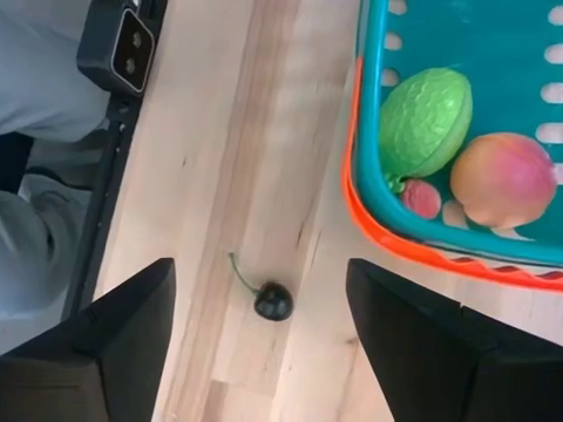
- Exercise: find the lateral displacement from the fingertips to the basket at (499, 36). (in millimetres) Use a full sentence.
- Compared with the fingertips, the basket sits off to the side by 163 mm right.
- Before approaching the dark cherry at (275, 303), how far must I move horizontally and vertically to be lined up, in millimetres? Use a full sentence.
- Lining the jaws up with the dark cherry at (275, 303) requires a translation of 14 mm right and 83 mm down.
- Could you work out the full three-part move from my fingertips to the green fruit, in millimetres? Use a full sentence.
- Seen from the gripper's frame, the fingertips reach the green fruit by moving 93 mm right, 34 mm up and 117 mm forward.
